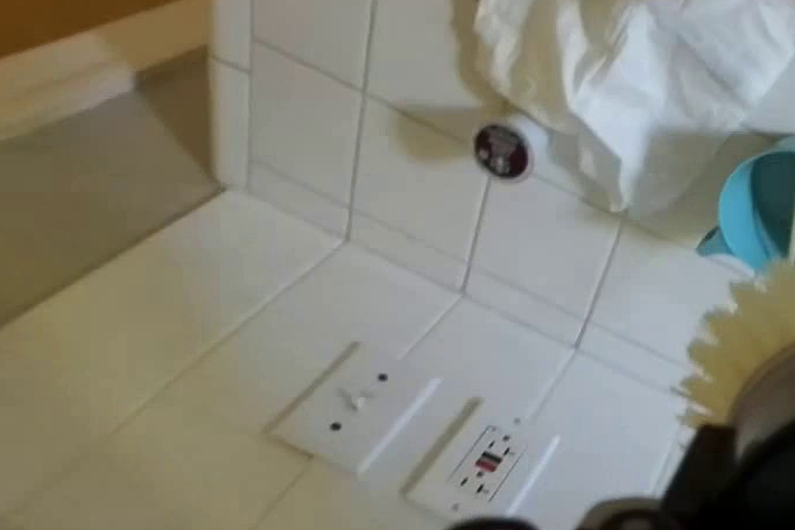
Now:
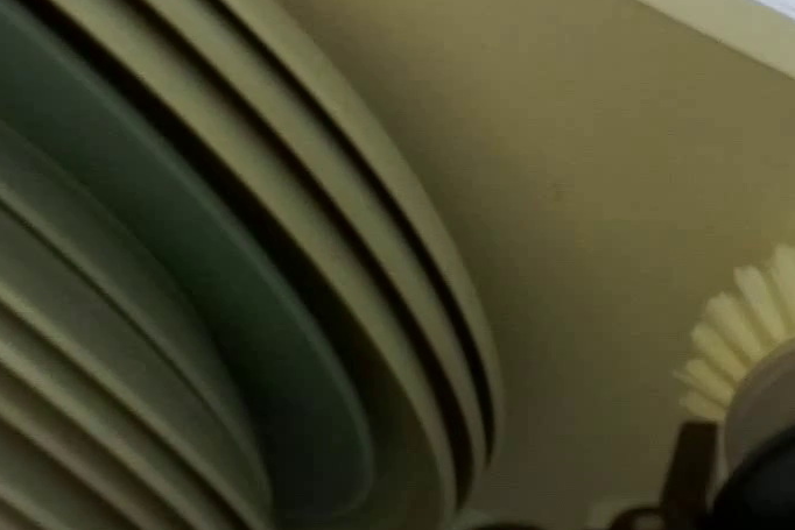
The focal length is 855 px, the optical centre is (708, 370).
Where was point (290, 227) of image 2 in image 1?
out of view
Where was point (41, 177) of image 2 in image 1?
out of view
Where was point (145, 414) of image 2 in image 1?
out of view
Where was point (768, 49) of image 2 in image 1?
out of view
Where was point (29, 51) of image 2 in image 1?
out of view
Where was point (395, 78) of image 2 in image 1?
out of view
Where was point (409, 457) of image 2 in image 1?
out of view
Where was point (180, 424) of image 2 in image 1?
out of view
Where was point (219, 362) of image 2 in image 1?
out of view
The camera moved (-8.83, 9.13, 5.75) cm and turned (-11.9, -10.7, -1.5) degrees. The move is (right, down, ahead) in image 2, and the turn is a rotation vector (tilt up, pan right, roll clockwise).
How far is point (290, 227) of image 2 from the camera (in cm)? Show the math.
In image 1: out of view, so can't triangulate
Depth: about 18.5 cm
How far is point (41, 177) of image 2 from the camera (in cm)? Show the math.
In image 1: out of view, so can't triangulate
Depth: about 19.7 cm
